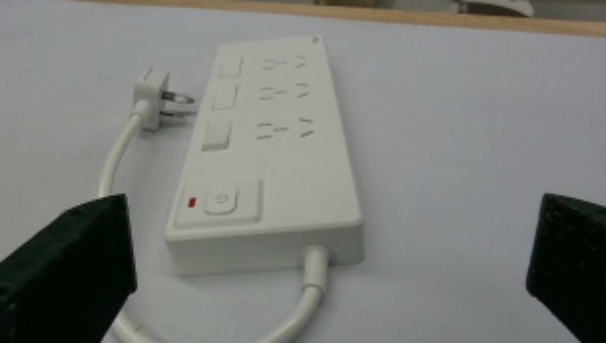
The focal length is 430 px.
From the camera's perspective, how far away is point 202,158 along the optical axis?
0.736 ft

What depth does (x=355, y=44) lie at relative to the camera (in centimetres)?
38.6

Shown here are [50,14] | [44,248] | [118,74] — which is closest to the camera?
[44,248]

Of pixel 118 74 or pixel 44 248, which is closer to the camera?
pixel 44 248

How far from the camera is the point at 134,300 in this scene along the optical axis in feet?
0.611

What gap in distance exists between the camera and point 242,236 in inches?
7.17

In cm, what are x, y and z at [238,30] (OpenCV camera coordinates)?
(-6.6, -14.2, 44.0)

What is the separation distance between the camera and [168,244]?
18.4 centimetres

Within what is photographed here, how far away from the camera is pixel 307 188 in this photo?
7.86 inches

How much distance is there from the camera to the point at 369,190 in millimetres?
232

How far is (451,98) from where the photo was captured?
0.302m

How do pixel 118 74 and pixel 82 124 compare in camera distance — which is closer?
pixel 82 124

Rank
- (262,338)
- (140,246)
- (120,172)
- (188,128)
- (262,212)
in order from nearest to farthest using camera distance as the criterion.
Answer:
(262,338) < (262,212) < (140,246) < (120,172) < (188,128)

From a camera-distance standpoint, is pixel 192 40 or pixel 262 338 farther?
pixel 192 40

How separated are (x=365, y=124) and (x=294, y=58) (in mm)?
75

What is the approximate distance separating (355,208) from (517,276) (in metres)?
0.073

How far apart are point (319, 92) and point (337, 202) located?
103 mm

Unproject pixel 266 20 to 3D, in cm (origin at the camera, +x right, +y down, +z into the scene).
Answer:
(-3.9, -15.6, 45.3)

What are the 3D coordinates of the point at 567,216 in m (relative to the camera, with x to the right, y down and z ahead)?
(0.052, 0.009, 0.086)

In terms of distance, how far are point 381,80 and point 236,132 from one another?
5.52 inches

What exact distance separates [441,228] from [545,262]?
0.379ft

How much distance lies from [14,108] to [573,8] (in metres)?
1.506

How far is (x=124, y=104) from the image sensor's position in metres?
0.333
